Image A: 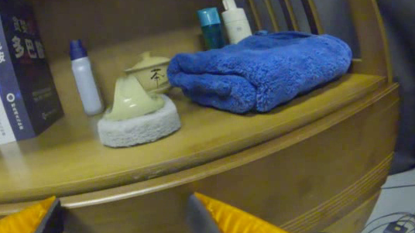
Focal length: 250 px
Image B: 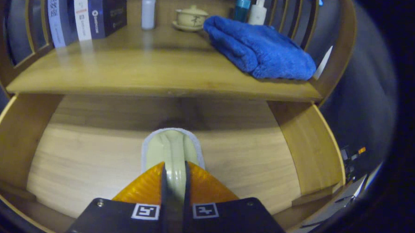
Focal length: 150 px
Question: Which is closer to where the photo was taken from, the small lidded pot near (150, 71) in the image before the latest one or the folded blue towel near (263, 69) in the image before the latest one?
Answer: the folded blue towel

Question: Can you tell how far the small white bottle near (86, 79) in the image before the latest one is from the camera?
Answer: 353 millimetres

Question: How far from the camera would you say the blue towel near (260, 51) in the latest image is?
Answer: 165 millimetres

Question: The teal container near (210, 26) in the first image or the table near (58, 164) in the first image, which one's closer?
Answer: the table

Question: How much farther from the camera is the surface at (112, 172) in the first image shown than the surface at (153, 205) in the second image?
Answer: 89 millimetres

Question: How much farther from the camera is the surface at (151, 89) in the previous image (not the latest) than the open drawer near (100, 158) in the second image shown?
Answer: 197 millimetres

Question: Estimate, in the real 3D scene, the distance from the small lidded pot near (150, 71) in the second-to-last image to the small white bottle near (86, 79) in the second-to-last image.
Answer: 102 millimetres

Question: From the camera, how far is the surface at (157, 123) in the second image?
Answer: 250 millimetres

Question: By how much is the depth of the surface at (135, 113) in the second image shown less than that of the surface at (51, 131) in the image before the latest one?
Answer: 54 millimetres

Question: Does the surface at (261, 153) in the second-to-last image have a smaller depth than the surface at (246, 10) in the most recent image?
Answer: yes

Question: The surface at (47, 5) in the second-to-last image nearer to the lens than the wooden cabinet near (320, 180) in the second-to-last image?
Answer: no

